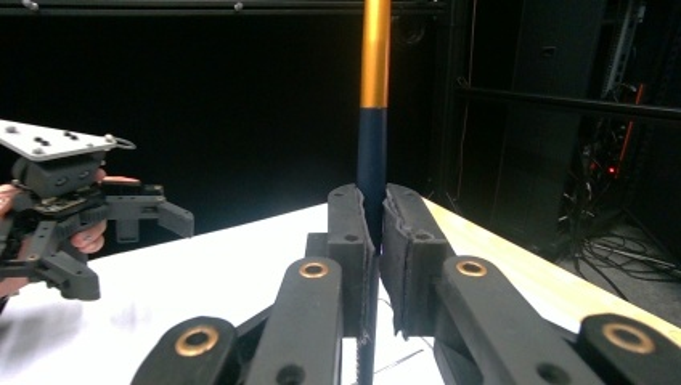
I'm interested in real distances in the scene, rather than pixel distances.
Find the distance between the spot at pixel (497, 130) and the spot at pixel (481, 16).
44 centimeters
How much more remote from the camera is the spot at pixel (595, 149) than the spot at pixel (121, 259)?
115 centimeters
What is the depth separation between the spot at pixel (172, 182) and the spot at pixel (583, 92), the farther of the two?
21 centimeters
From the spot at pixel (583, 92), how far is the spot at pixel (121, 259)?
146 centimeters
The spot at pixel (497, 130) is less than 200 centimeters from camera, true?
Yes
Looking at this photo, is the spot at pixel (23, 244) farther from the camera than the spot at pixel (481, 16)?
No
